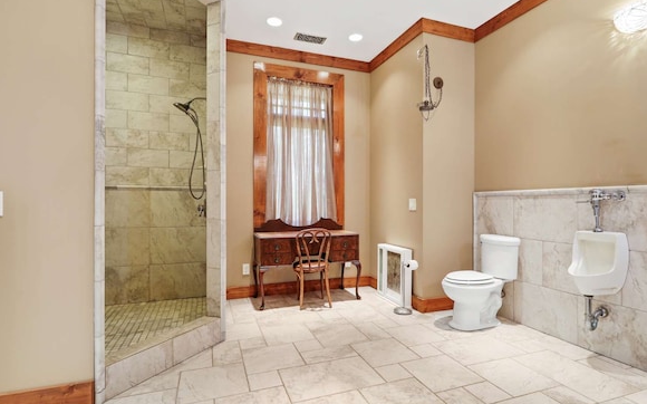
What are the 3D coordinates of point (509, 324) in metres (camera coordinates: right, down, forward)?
(1.75, 1.15, 3.26)

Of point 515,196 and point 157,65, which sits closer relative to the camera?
point 515,196

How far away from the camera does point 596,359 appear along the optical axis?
2485 mm

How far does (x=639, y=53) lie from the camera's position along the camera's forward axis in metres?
2.33

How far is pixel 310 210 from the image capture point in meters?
4.50

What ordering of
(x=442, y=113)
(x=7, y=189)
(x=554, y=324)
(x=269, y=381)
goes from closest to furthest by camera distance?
(x=7, y=189), (x=269, y=381), (x=554, y=324), (x=442, y=113)

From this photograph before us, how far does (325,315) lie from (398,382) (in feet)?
4.84

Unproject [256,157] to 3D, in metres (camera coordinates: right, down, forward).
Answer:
(-0.80, -0.53, 4.31)

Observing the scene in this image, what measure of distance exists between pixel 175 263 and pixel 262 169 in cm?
145

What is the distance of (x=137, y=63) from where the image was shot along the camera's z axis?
3905 mm

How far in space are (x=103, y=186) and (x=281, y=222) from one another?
2.44 m

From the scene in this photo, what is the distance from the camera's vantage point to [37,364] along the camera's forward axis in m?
1.94

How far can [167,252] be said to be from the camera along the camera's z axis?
13.0 feet

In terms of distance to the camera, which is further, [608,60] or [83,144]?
[608,60]

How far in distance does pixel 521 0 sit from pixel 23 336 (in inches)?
174

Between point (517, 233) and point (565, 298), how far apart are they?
68 centimetres

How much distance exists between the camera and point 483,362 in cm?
249

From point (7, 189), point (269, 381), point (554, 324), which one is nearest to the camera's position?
point (7, 189)

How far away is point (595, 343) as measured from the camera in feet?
8.51

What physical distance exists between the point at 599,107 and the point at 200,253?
398cm

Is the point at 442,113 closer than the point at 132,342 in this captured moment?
No

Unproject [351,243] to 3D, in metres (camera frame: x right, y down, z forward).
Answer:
(0.34, 0.49, 4.16)

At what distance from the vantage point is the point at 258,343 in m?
2.92
